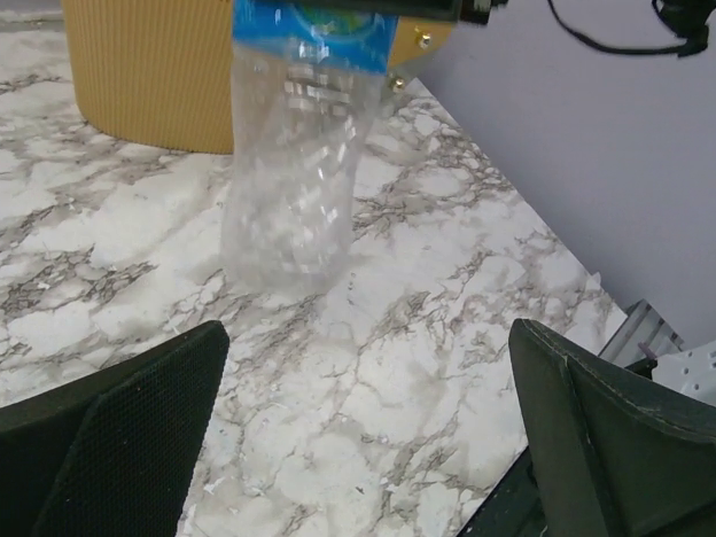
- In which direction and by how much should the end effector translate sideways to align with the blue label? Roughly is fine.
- left 0.01 m
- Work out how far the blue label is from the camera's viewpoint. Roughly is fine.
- 0.20 m
